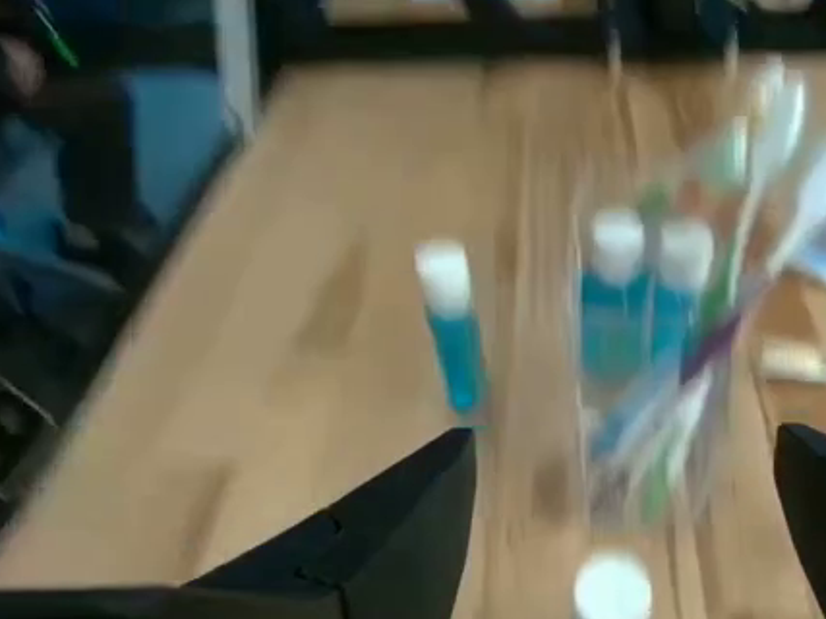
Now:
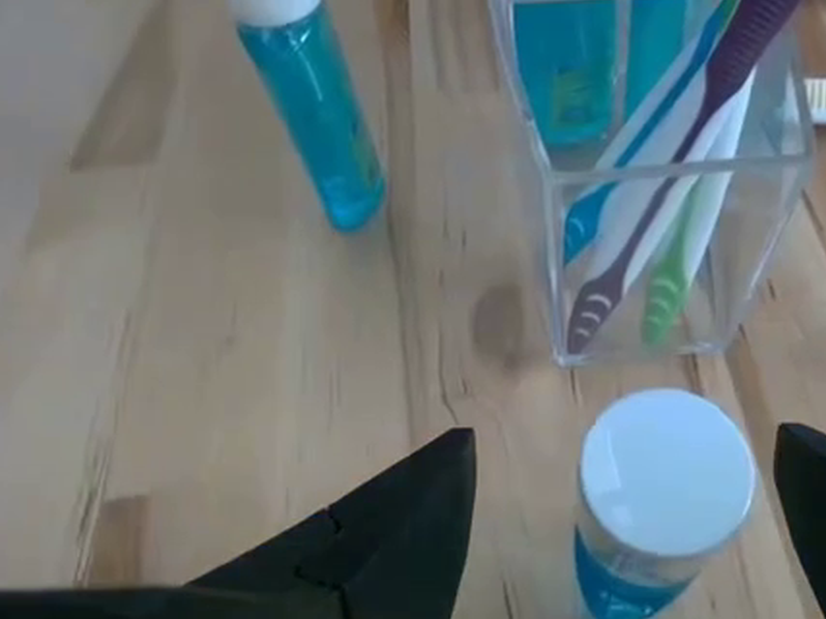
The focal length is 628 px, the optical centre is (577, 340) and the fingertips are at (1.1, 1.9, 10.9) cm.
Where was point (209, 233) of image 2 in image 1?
[373, 402]
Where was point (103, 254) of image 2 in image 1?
[307, 408]
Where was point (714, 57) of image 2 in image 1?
[686, 358]
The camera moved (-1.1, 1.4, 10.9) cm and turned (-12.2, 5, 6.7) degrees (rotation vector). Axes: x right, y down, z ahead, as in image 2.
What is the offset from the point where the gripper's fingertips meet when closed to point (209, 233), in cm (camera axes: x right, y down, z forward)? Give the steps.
In image 1: (373, 402)
Lens distortion: small
Corrected for the turn = (373, 402) rotated by (12.2, -5, -6.7) degrees = (312, 295)
Disparity in x = 312 - 209 = 103 px
Pixels from centre = 312 - 577 = -265 px
Depth = (focal length * move right - pixels from centre * move ahead) / disparity = (628 * (-1.1) - (-265) * 10.9) / 103 = (-690.8 - (-2888.5)) / 103 = 2197.7 / 103 = 21.3 cm
Right of the camera: about -12.6 cm
Down from the camera: about -3.7 cm
From the fingertips = (right, down, depth) - fingertips = (-12.6, -3.7, 21.3) - (1.1, 1.9, 10.9) = (-13.7, -5.6, 10.4) cm
Between the fingers? no
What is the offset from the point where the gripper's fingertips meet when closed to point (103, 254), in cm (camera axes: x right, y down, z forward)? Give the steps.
In image 1: (307, 408)
Lens distortion: small
Corrected for the turn = (307, 408) rotated by (12.2, -5, -6.7) degrees = (244, 310)
Disparity in x = 244 - 103 = 141 px
Pixels from centre = 244 - 577 = -333 px
Depth = (focal length * move right - pixels from centre * move ahead) / disparity = (628 * (-1.1) - (-333) * 10.9) / 141 = (-690.8 - (-3629.7)) / 141 = 2938.9 / 141 = 20.8 cm
Right of the camera: about -15.9 cm
Down from the camera: about -2.9 cm
From the fingertips = (right, down, depth) - fingertips = (-15.9, -2.9, 20.8) - (1.1, 1.9, 10.9) = (-17.0, -4.8, 9.9) cm
Between the fingers? no
